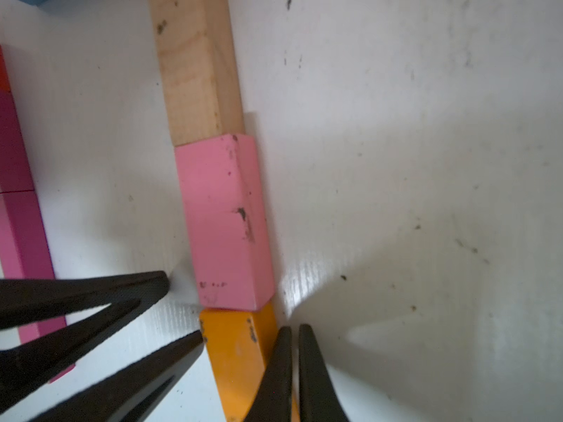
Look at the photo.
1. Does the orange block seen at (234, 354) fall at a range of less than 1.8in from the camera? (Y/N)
N
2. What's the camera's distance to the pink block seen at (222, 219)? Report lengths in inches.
3.4in
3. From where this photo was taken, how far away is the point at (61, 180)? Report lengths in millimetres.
150mm
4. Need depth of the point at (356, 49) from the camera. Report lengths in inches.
3.0in
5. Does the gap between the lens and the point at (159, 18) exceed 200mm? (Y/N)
N
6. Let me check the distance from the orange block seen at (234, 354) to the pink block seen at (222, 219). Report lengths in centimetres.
4.8cm
